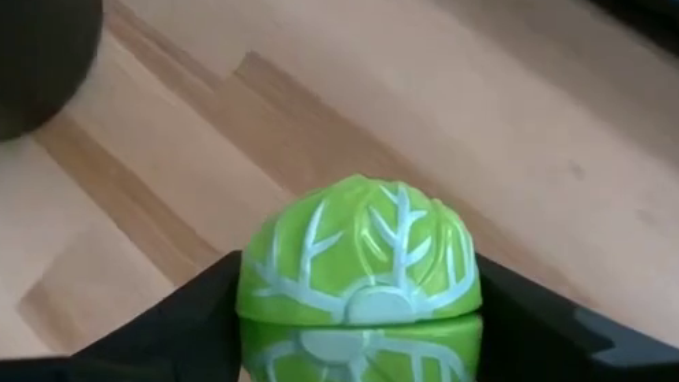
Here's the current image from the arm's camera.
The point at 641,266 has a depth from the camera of 0.13 m.
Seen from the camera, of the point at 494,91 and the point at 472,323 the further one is the point at 494,91.
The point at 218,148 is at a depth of 0.14 m.
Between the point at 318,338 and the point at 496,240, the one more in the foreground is the point at 318,338.
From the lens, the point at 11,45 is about 0.11 m away.
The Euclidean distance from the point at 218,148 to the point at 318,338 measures 0.08 m.
